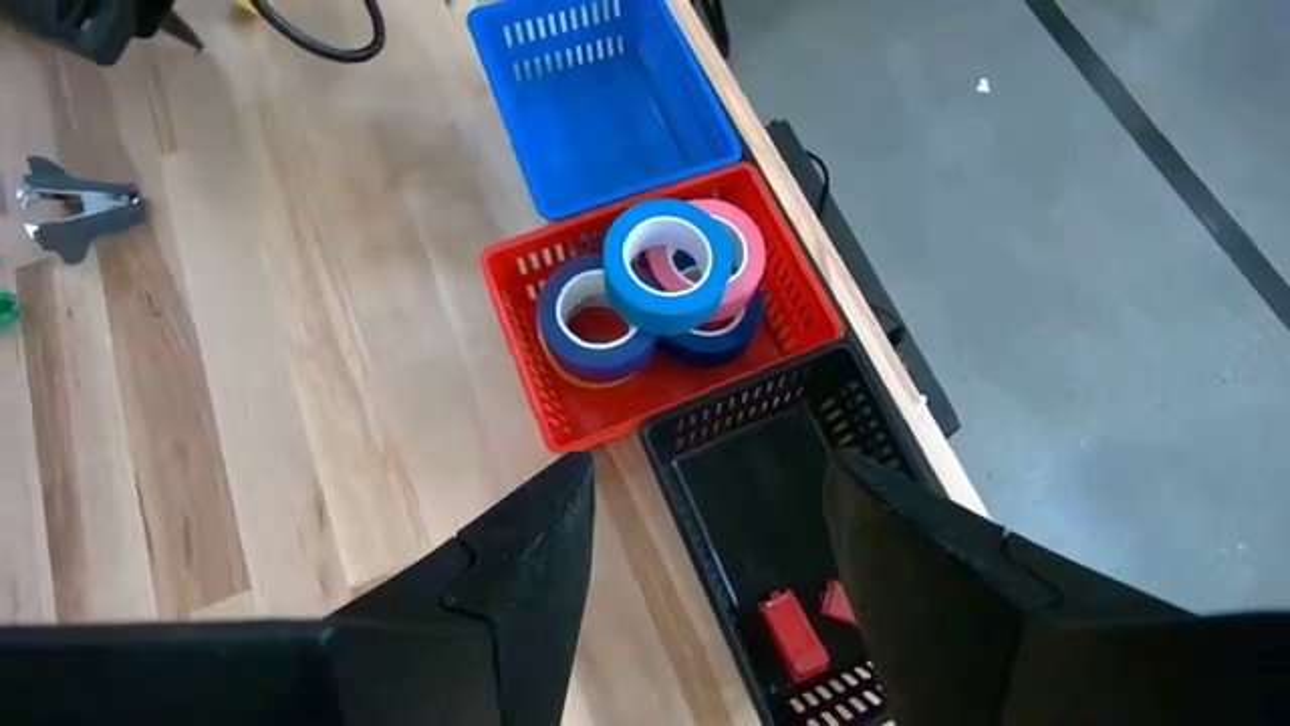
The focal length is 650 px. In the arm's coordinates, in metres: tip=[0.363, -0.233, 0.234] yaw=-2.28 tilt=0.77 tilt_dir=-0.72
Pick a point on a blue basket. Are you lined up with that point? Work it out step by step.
Blue basket: at (615, 119)
Going straight down, the gripper lands at: (674, 586)
Offset right in the image: about -0.035 m
Offset up in the image: about 0.286 m
Image right, in the arm's axes = (cos(yaw), sin(yaw)) = (cos(-2.28), sin(-2.28)) = (-0.651, -0.759)
Image up, in the arm's axes = (-sin(yaw), cos(yaw)) = (0.759, -0.651)
Move = offset right * image right + offset up * image up = -0.035 * (-0.651, -0.759) + 0.286 * (0.759, -0.651) = (0.240, -0.160) m
Goal = tip + move = (0.363, -0.233) + (0.240, -0.160) = (0.603, -0.393) m
Length of the move = sqrt(0.240^2 + (-0.160)^2) = 0.288 m
Lined up (within 0.02 m)? 0.288 >= 0.02, so no
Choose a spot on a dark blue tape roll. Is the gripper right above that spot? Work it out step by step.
Dark blue tape roll: at (706, 349)
Going straight down, the gripper lands at: (674, 586)
Offset right in the image: about 0.018 m
Offset up in the image: about 0.117 m
Image right, in the arm's axes = (cos(yaw), sin(yaw)) = (cos(-2.28), sin(-2.28)) = (-0.651, -0.759)
Image up, in the arm's axes = (-sin(yaw), cos(yaw)) = (0.759, -0.651)
Move = offset right * image right + offset up * image up = 0.018 * (-0.651, -0.759) + 0.117 * (0.759, -0.651) = (0.077, -0.090) m
Goal = tip + move = (0.363, -0.233) + (0.077, -0.090) = (0.440, -0.323) m
Length of the move = sqrt(0.077^2 + (-0.090)^2) = 0.118 m
Lined up (within 0.02 m)? 0.118 >= 0.02, so no
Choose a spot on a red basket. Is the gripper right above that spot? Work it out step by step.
Red basket: at (813, 323)
Going straight down, the gripper lands at: (674, 586)
Offset right in the image: about 0.072 m
Offset up in the image: about 0.124 m
Image right, in the arm's axes = (cos(yaw), sin(yaw)) = (cos(-2.28), sin(-2.28)) = (-0.651, -0.759)
Image up, in the arm's axes = (-sin(yaw), cos(yaw)) = (0.759, -0.651)
Move = offset right * image right + offset up * image up = 0.072 * (-0.651, -0.759) + 0.124 * (0.759, -0.651) = (0.047, -0.135) m
Goal = tip + move = (0.363, -0.233) + (0.047, -0.135) = (0.410, -0.368) m
Length of the move = sqrt(0.047^2 + (-0.135)^2) = 0.143 m
Lined up (within 0.02 m)? 0.143 >= 0.02, so no
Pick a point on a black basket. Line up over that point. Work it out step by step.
Black basket: at (736, 446)
Going straight down, the gripper lands at: (674, 586)
Offset right in the image: about 0.034 m
Offset up in the image: about 0.070 m
Image right, in the arm's axes = (cos(yaw), sin(yaw)) = (cos(-2.28), sin(-2.28)) = (-0.651, -0.759)
Image up, in the arm's axes = (-sin(yaw), cos(yaw)) = (0.759, -0.651)
Move = offset right * image right + offset up * image up = 0.034 * (-0.651, -0.759) + 0.070 * (0.759, -0.651) = (0.031, -0.071) m
Goal = tip + move = (0.363, -0.233) + (0.031, -0.071) = (0.394, -0.304) m
Length of the move = sqrt(0.031^2 + (-0.071)^2) = 0.077 m
Lined up before the move (within 0.02 m)? 0.077 >= 0.02, so no
